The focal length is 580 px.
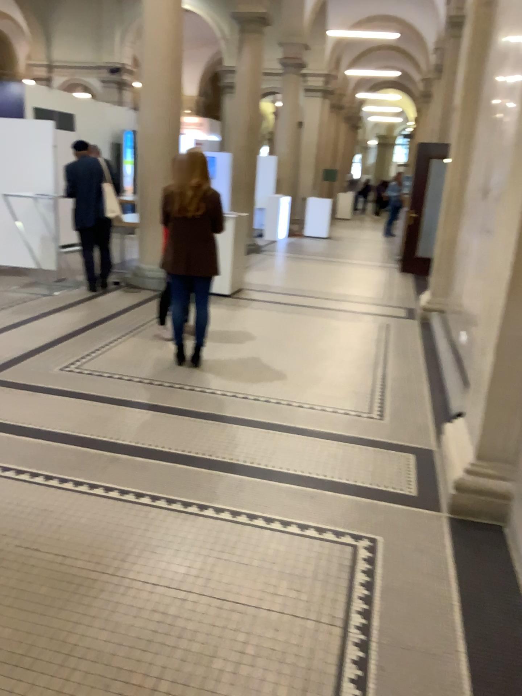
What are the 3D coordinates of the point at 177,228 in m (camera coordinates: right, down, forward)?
(-0.63, -0.86, 4.29)

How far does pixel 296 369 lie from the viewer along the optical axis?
4.68 meters

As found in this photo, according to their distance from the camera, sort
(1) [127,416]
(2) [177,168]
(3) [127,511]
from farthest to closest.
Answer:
(2) [177,168] → (1) [127,416] → (3) [127,511]

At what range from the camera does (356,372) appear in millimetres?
4711

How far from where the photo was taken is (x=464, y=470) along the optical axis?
9.42 feet

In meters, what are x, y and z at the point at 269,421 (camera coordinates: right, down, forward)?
(0.04, 0.48, 3.72)

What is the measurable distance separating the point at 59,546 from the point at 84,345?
8.90 ft

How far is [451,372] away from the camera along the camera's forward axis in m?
4.75

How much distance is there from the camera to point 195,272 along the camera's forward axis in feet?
14.5

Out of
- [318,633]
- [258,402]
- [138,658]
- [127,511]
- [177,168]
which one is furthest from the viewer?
[177,168]

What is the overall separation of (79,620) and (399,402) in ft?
9.12

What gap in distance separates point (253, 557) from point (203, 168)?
9.61 feet

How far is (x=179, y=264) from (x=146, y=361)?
828mm

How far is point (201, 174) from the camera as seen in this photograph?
428cm

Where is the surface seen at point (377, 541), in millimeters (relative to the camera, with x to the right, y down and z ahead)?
(510, 860, 2574)

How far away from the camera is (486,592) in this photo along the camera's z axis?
7.56ft

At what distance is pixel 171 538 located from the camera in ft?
8.16

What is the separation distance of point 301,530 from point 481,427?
1.01 m

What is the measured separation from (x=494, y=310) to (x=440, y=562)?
46.4 inches

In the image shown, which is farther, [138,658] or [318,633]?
[318,633]

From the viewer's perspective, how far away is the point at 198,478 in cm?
298

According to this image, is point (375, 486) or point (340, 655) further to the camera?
point (375, 486)
